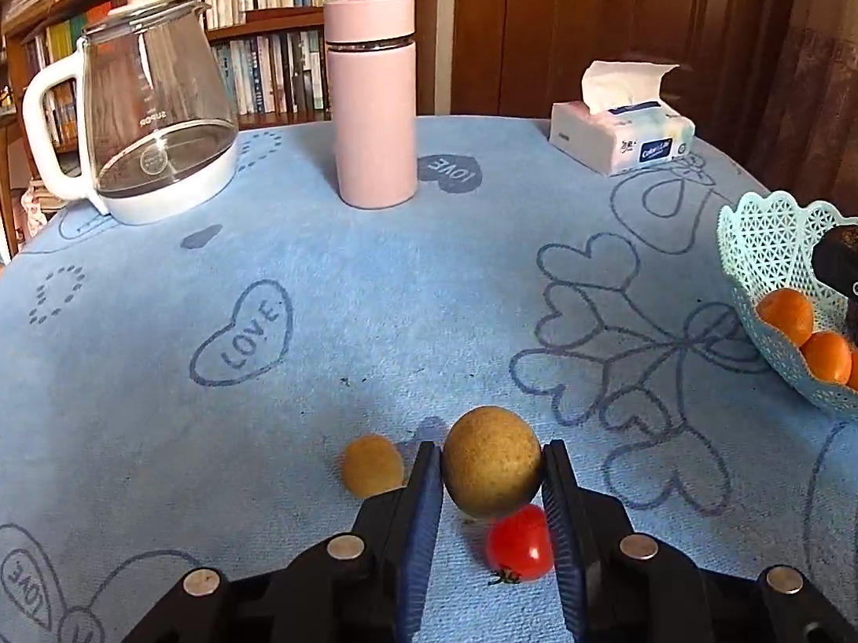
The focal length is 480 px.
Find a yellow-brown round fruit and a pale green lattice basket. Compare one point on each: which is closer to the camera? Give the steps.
Yellow-brown round fruit: at (489, 450), depth ≈ 10.9 cm
Pale green lattice basket: at (769, 236), depth ≈ 31.4 cm
Compare the depths: 10.9 < 31.4
Answer: yellow-brown round fruit
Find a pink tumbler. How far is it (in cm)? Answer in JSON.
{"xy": [371, 56], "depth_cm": 27.8}
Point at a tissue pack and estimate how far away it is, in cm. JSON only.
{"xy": [620, 126], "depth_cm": 40.4}
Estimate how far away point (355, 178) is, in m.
0.342
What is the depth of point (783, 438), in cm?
21.8
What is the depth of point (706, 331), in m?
0.276
